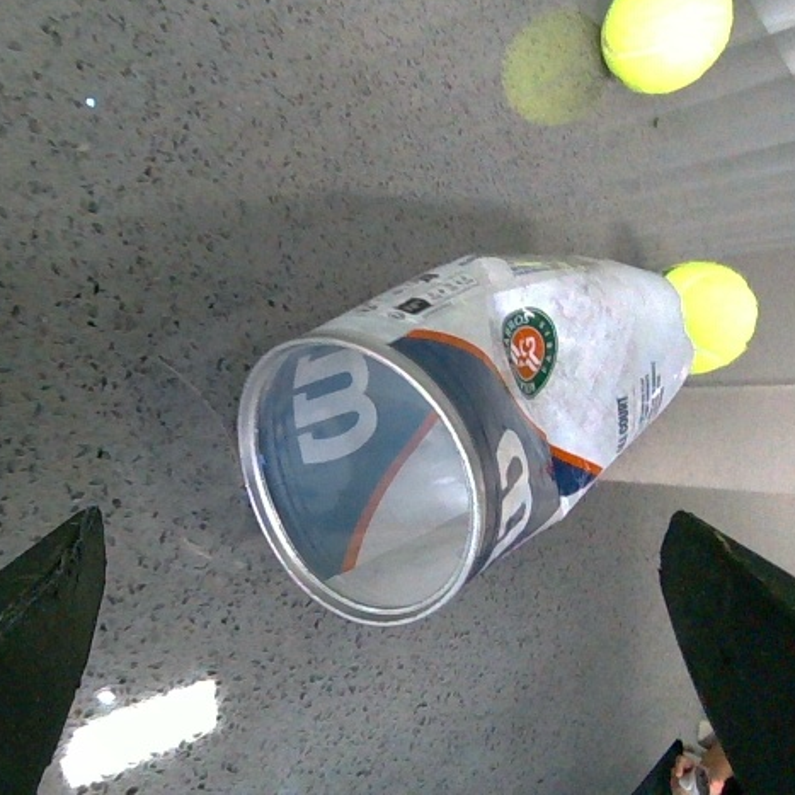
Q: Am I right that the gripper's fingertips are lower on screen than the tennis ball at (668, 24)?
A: Yes.
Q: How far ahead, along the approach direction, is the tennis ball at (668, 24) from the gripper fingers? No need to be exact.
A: 33cm forward.
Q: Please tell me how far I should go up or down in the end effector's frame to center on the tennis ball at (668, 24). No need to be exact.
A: The gripper should go 6cm up.
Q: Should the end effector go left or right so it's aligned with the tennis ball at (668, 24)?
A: It's right for the tennis ball at (668, 24).
